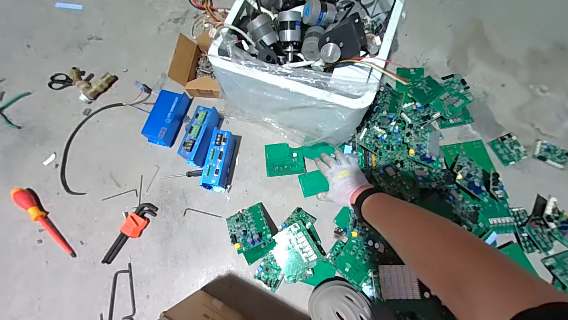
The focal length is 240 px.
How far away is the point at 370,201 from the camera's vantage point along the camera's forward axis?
0.46 m

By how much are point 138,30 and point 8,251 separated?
74.5 centimetres

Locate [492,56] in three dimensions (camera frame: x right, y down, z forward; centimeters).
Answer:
(63.7, -31.4, 73.8)

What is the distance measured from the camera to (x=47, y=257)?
2.082 feet

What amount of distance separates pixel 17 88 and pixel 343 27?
1030mm

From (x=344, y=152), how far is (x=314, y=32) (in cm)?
32.3

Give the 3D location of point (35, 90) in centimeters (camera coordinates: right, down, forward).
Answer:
(-80.2, -22.4, 78.0)

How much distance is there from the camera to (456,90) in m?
0.70

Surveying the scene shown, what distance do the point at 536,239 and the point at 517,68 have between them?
493mm

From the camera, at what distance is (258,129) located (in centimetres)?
71.8

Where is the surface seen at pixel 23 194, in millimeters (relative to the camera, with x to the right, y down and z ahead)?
(-714, 95, 662)

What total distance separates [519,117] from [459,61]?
0.761 ft

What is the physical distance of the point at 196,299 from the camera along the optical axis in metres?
0.52

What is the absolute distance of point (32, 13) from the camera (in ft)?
2.84

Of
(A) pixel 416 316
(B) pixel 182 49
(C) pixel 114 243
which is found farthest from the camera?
(B) pixel 182 49

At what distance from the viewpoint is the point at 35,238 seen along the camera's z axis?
0.64 metres

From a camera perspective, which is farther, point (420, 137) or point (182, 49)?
point (182, 49)

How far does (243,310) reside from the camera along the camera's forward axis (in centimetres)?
59.5

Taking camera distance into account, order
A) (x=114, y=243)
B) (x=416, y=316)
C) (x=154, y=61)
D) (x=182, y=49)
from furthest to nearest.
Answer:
(x=154, y=61) > (x=182, y=49) > (x=114, y=243) > (x=416, y=316)

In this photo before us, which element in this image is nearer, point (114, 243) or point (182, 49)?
point (114, 243)

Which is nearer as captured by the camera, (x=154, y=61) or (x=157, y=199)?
(x=157, y=199)

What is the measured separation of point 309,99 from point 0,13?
1.19m

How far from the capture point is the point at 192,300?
19.85 inches
